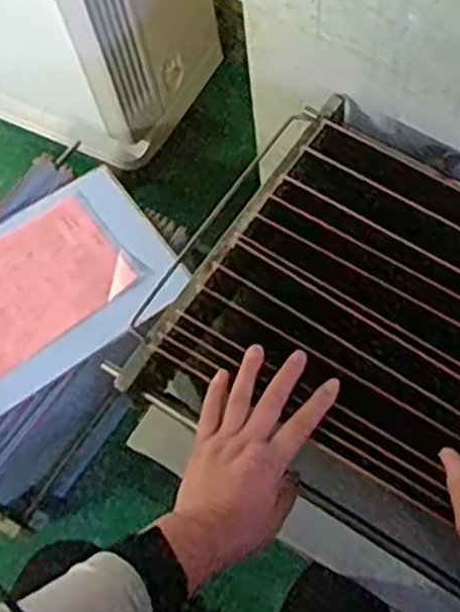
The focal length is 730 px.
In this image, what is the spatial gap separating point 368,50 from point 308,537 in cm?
60.6

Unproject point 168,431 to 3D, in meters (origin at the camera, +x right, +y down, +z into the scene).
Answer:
(-0.073, 0.154, 0.999)

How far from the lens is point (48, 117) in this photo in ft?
6.244

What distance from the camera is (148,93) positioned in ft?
5.397

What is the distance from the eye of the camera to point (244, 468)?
2.188 ft

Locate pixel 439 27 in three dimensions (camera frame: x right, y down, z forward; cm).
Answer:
(21.3, -28.5, 69.7)

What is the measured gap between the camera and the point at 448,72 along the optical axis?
744 millimetres

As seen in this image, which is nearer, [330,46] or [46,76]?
[330,46]

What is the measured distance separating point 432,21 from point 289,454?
44.7cm

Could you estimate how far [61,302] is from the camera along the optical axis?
1329 millimetres

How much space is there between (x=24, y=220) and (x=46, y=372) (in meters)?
0.299

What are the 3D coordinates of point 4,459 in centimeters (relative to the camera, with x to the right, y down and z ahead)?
(-33.3, 22.3, 123.5)

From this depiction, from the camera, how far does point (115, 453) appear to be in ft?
5.112

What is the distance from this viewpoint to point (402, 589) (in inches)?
34.55

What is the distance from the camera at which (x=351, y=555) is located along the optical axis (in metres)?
0.901

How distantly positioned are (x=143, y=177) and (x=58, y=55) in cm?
36.8

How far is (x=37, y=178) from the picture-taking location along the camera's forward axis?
1433 millimetres

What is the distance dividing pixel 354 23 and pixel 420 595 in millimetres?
656

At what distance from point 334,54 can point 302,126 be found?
0.103 m
